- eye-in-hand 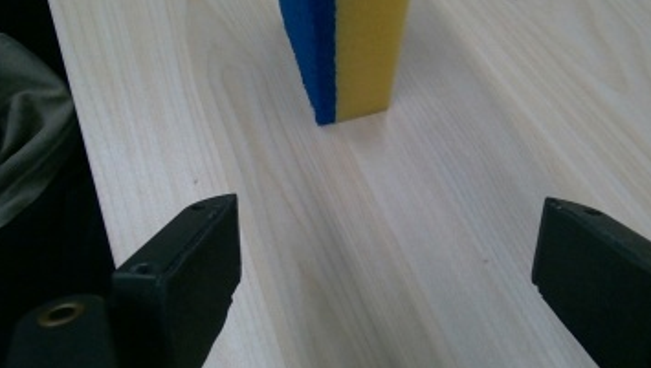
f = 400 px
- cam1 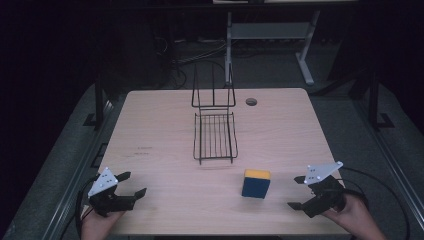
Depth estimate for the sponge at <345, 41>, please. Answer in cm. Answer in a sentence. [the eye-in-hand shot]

The depth is 13.5 cm.

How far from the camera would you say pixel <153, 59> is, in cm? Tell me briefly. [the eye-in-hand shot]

Estimated at 20.1 cm.

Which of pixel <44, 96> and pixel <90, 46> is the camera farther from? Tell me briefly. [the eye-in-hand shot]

Looks like pixel <44, 96>.

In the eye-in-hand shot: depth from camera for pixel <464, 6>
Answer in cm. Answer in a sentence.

It's about 20.3 cm away.

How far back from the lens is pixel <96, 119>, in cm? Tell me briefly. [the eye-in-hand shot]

19.0 cm from the camera.

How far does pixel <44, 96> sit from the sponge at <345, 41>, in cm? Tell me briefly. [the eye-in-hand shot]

About 27.0 cm.

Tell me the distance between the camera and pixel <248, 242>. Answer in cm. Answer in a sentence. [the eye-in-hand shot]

Pixel <248, 242> sits about 16.5 cm away.

